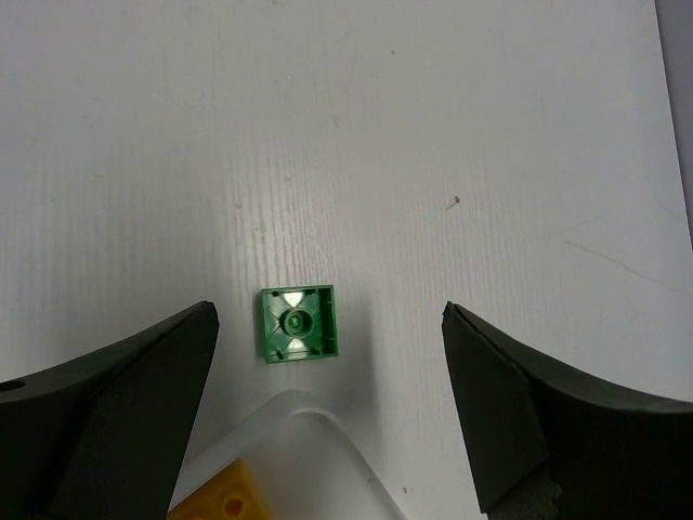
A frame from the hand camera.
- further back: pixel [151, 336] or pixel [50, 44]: Pixel [50, 44].
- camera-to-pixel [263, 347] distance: 7.7 in.
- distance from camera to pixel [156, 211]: 7.6 in.
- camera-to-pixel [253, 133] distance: 8.2 in.
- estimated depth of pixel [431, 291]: 8.8 in.
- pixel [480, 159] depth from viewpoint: 9.4 in.
